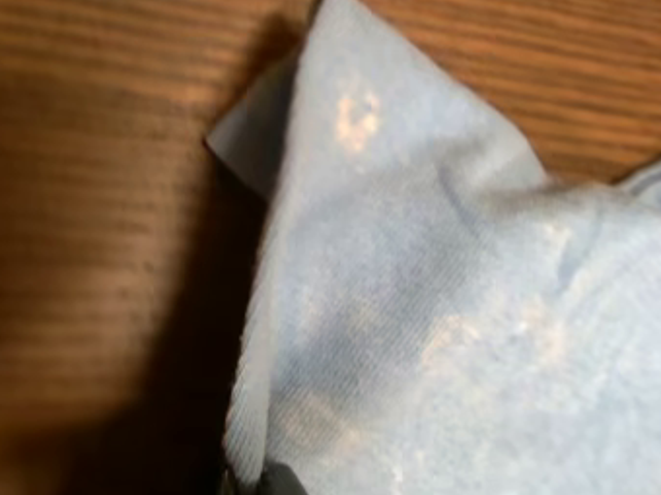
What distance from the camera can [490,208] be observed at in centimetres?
13.0

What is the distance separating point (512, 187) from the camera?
0.442 feet

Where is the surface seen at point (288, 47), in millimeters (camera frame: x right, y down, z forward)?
(-8, -39, 123)

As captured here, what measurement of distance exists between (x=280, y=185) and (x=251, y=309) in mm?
23

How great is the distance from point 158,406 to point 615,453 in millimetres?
101

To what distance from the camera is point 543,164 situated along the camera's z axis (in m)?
0.145

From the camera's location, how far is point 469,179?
13.0cm

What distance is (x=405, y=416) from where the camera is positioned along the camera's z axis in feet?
0.418

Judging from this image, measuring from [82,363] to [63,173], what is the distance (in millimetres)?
35

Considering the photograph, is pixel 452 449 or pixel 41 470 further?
pixel 452 449

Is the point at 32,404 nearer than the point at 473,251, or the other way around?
the point at 32,404

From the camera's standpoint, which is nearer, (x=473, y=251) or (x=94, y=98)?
(x=94, y=98)

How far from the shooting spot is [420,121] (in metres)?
0.126

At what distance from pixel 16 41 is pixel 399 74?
0.230 feet

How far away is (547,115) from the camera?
0.146 meters

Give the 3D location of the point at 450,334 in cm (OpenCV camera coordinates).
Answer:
(2.3, 1.8, 13.0)

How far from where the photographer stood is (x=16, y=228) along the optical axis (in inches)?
4.12

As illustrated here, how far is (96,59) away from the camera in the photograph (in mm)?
109

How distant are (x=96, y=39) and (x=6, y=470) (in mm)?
79

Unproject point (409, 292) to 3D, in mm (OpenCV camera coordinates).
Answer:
(15, 9, 127)

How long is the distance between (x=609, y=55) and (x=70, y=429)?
0.140 meters
